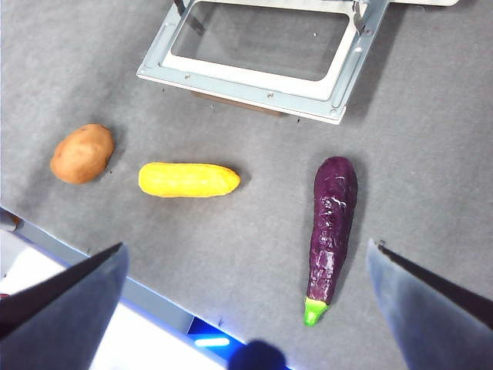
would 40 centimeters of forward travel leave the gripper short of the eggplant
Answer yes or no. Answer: no
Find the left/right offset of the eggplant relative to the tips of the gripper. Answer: 7.6 centimeters right
